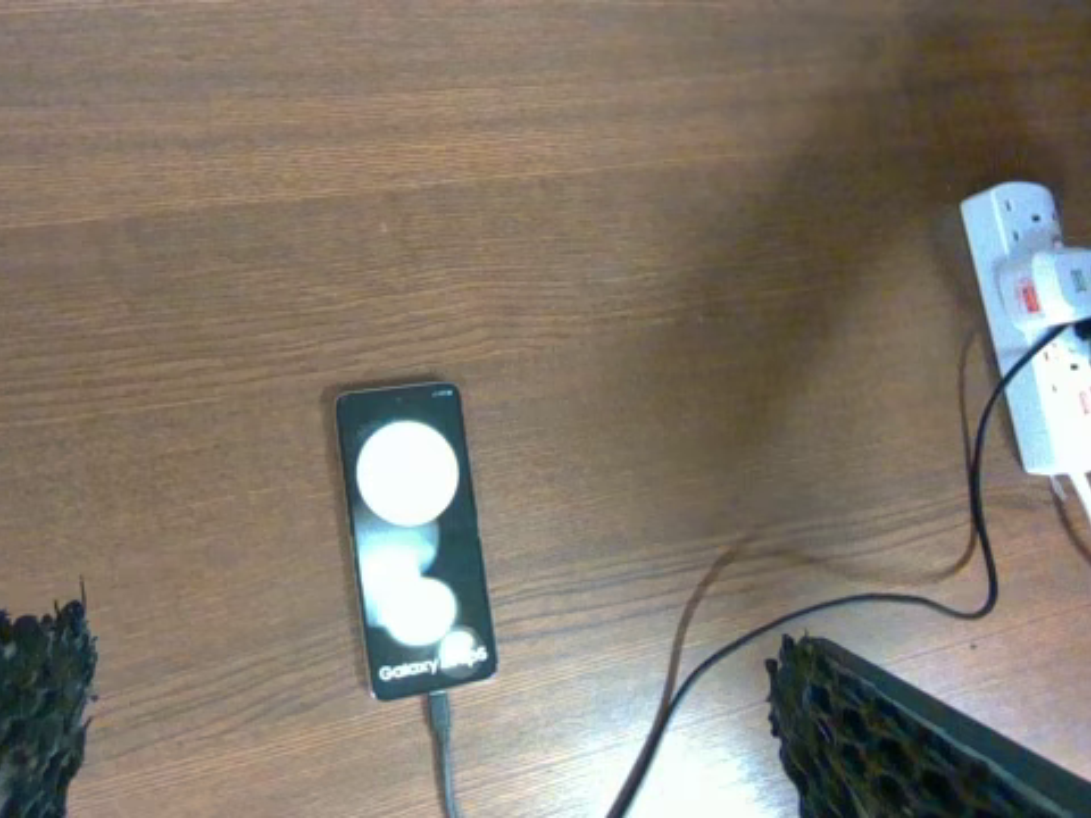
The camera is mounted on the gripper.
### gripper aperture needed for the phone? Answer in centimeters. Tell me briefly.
Best guess: 6.9 centimetres.

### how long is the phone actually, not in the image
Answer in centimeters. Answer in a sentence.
I'd say 16.4 centimetres.

